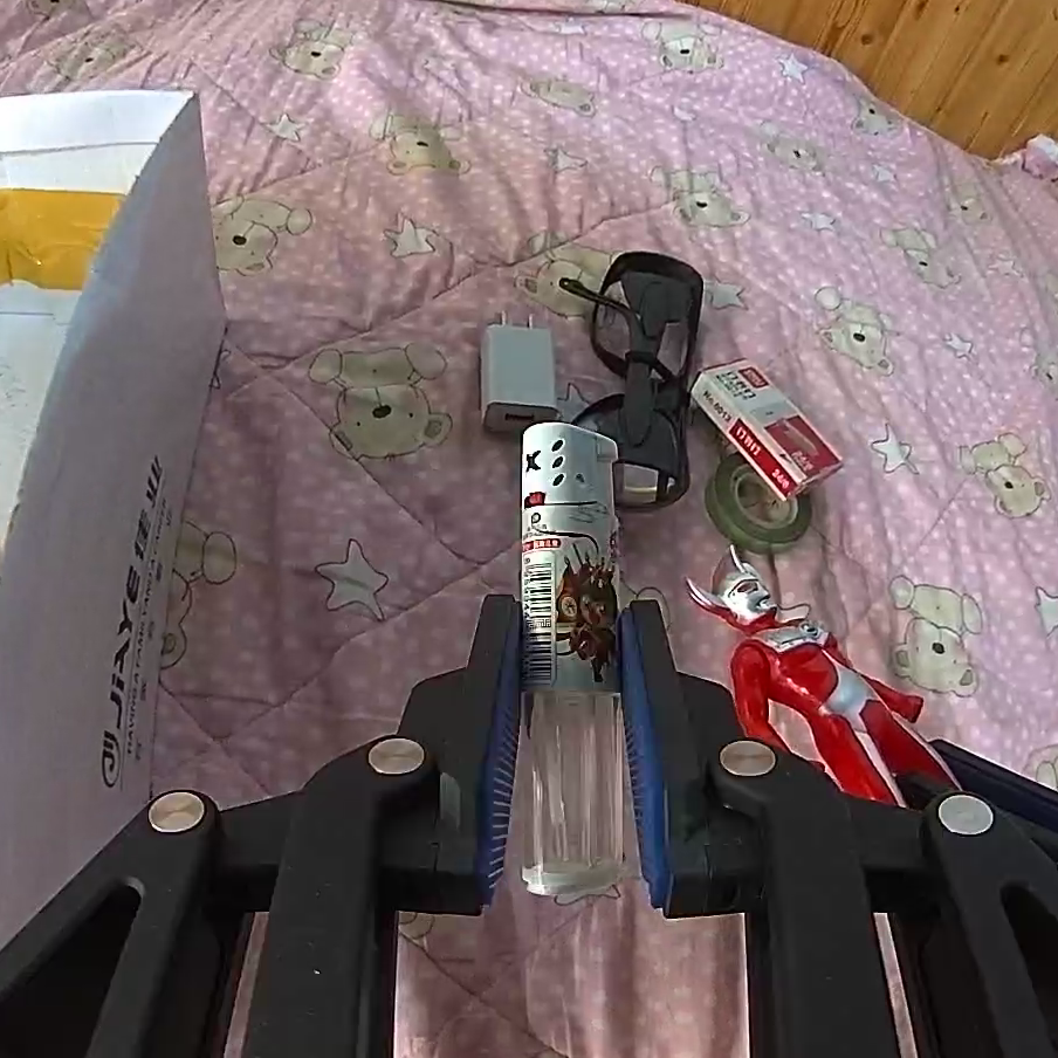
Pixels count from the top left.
Question: how wide would u say the charger is
Answer in cm. Just the number.
Answer: 3.2

Question: Give the depth of the charger relative to the camera. Answer in cm. Just the number.
Answer: 30.4

